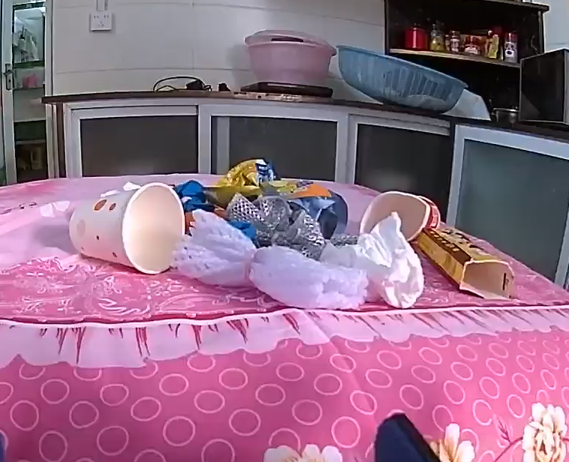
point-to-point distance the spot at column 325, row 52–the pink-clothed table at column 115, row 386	174.3 cm
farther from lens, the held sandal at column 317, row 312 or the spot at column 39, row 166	not in view
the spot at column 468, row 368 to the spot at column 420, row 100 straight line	150.8 cm
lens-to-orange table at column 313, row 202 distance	no orange table in view
